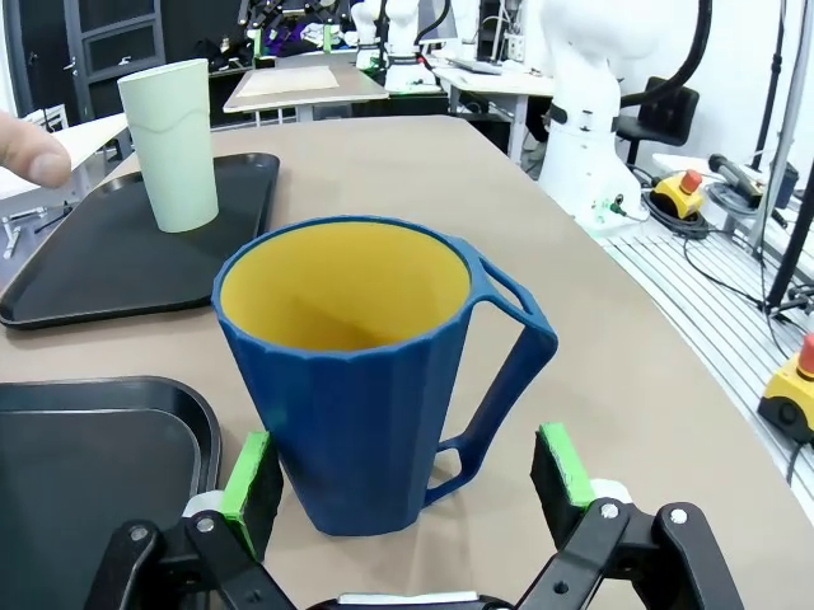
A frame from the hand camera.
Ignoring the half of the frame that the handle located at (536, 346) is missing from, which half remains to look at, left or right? Right
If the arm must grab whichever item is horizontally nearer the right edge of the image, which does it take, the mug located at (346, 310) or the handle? The handle
